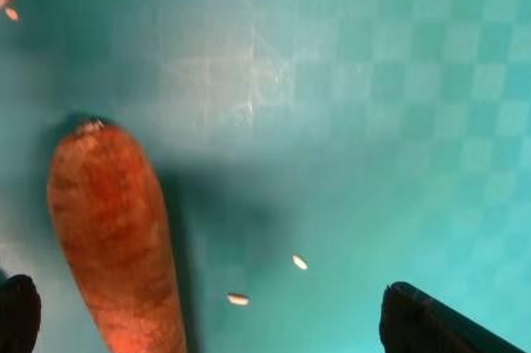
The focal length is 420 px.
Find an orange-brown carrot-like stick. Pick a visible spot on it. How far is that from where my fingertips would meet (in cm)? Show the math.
Where the fingertips would meet: at (208, 300), depth ≈ 9.5 cm
Orange-brown carrot-like stick: at (106, 204), depth ≈ 9.5 cm
Forward = object depth − fingertip depth = 9.5 − 9.5 = 0.0 cm
Right of the fingertips ≈ -2.3 cm
Down from the fingertips ≈ -2.2 cm
Straight-line distance = √(forward² + right² + down²) = √(0.0² + (-2.3)² + (-2.2)²) = 3.2 cm
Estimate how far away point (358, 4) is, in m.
0.123
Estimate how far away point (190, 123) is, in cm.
12.0
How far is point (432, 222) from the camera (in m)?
0.147
